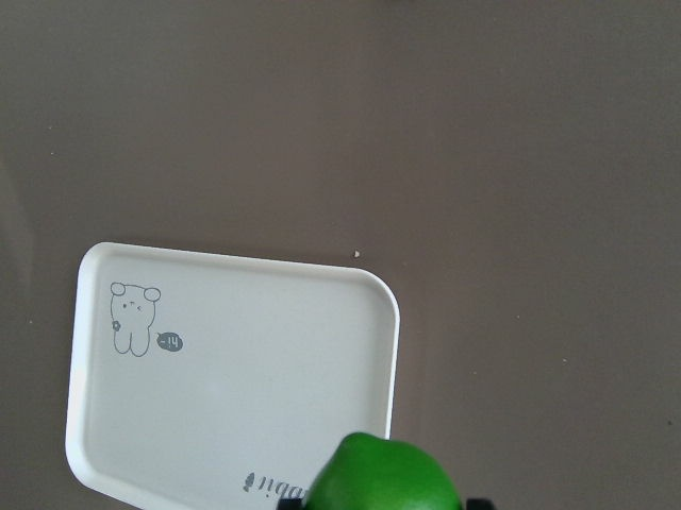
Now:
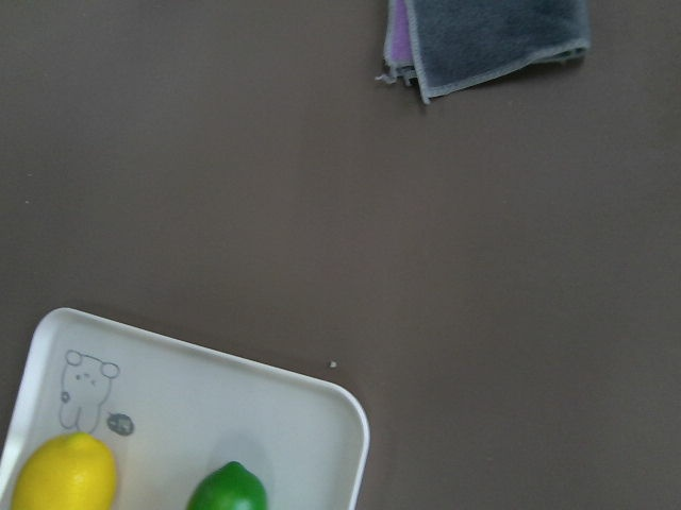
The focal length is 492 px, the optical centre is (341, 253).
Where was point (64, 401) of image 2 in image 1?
[116, 329]
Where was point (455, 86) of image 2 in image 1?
out of view
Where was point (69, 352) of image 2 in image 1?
[113, 284]
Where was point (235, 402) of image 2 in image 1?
[271, 303]
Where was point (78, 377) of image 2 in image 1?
[125, 306]
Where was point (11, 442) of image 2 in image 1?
[76, 374]
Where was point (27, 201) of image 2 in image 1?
[51, 151]
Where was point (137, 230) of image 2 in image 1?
[157, 159]
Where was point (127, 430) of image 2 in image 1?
[176, 346]
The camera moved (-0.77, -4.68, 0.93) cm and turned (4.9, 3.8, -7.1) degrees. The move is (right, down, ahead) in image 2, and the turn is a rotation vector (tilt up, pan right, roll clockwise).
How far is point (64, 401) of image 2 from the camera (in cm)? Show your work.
In image 1: (116, 329)
Lens distortion: small
Without the rotation = (116, 329) rotated by (-4.9, -3.8, 7.1) degrees = (61, 344)
Parallax in y = 344 - 401 = -57 px
Pixels from centre = 344 - 253 = 91 px
Depth = (focal length * move down - pixels from centre * move ahead) / parallax = (492 * (-4.68) - 91 * 0.93) / (-57) = (-2302.56 - 84.63) / (-57) = -2387.19 / (-57) = 41.9 cm
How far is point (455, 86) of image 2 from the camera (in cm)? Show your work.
In image 1: out of view, so can't triangulate
Estimated depth ~ 33.2 cm
